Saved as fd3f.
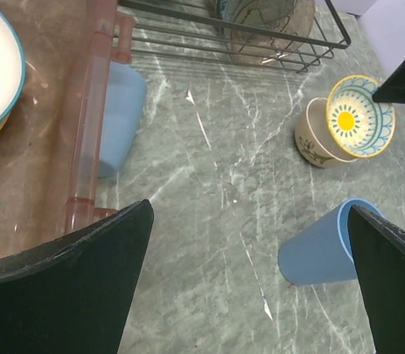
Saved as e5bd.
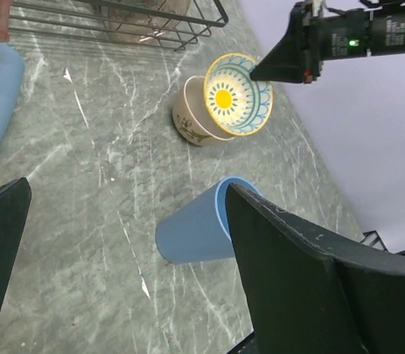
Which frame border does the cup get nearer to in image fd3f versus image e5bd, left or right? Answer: right
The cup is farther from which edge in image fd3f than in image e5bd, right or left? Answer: left
